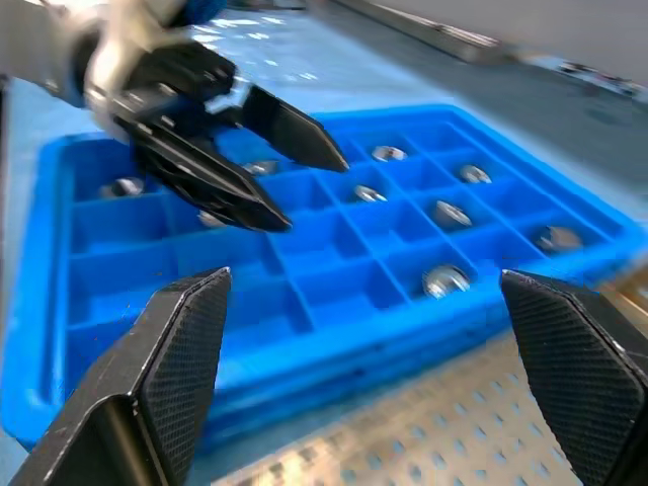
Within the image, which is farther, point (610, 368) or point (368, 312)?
point (368, 312)

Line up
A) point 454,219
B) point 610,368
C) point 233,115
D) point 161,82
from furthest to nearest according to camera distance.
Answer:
point 454,219 > point 233,115 > point 161,82 > point 610,368

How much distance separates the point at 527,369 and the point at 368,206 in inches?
7.56

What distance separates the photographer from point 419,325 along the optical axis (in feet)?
0.589

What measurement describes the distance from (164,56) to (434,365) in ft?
0.703

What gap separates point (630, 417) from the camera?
0.198 feet

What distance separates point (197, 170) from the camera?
17.1 centimetres

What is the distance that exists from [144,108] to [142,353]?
141 millimetres

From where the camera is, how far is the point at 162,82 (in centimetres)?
18.2

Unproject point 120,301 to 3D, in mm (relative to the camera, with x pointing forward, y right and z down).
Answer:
(226, -112, 31)

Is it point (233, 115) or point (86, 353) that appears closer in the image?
point (86, 353)

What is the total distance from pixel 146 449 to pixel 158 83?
0.554 feet

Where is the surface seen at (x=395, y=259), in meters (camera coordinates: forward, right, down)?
(0.243, 0.048, 0.008)

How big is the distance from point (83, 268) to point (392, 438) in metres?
0.183

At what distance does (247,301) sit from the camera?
21.3cm

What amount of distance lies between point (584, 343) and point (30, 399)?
0.167 meters

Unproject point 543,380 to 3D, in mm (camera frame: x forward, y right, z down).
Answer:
(84, 48, 29)

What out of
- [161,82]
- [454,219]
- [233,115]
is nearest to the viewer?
[161,82]

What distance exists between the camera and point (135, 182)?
270 mm

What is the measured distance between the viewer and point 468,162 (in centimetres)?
35.0

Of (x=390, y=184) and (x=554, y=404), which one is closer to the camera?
(x=554, y=404)

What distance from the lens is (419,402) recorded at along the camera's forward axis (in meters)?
0.209

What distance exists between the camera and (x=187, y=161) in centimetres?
17.2
